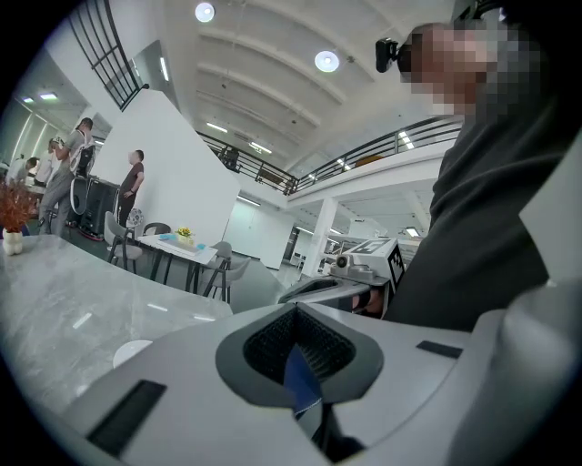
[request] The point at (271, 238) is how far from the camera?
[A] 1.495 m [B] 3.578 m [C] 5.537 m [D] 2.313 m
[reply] [C] 5.537 m
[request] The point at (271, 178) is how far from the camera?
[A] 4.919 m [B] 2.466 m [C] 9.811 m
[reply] [A] 4.919 m
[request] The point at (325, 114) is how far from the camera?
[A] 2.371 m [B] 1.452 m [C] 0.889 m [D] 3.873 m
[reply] [D] 3.873 m
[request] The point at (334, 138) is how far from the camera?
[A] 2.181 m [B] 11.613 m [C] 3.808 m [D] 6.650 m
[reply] [C] 3.808 m
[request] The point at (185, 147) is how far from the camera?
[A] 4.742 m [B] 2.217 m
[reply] [B] 2.217 m
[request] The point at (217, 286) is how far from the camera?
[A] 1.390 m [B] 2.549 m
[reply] [A] 1.390 m
